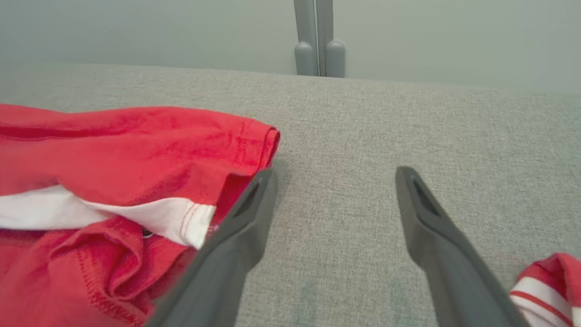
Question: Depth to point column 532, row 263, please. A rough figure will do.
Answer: 15 centimetres

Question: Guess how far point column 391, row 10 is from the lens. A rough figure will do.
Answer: 52 centimetres

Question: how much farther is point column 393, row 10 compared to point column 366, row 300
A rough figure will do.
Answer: 36 centimetres

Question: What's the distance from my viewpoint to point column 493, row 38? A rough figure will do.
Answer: 51 centimetres

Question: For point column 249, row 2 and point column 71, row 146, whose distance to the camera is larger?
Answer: point column 249, row 2

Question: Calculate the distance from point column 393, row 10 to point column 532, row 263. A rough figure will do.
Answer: 50 centimetres

